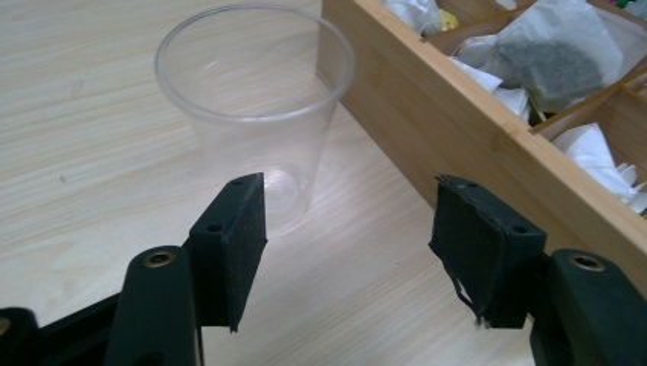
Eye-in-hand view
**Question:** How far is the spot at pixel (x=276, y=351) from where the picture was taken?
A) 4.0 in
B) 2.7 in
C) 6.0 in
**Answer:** C) 6.0 in

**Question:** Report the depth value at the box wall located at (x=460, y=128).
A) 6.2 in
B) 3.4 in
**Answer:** A) 6.2 in

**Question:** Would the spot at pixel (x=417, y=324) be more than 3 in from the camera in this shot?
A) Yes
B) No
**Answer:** A) Yes

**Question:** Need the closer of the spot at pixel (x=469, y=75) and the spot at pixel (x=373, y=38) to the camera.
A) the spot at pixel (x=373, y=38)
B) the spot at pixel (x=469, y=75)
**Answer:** B) the spot at pixel (x=469, y=75)

